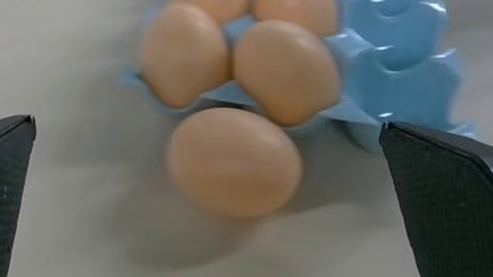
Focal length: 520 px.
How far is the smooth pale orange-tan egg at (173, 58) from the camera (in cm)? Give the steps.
Physical size ≈ 4.1 cm
Opposite edges: (144, 78), (219, 28)
Size in the image = √((219 − 144)² + (78 − 28)²) = 90 px
Distance = focal length × physical size ÷ size in the image = 520 × 4.1 ÷ 90 = 23.7 cm
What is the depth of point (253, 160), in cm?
18.2
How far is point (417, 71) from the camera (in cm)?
22.2
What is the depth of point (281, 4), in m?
0.237
